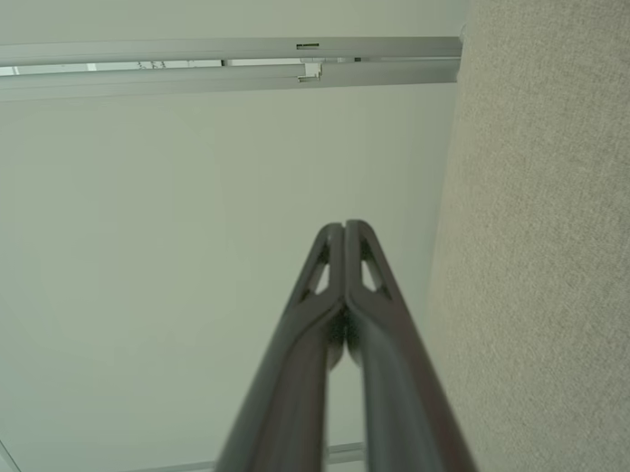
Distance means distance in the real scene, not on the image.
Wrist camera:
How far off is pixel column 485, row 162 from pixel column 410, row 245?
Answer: 437 mm.
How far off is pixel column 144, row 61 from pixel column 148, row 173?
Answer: 160 mm.
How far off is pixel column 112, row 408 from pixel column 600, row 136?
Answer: 972 mm.
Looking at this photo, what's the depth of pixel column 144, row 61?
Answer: 578 mm.
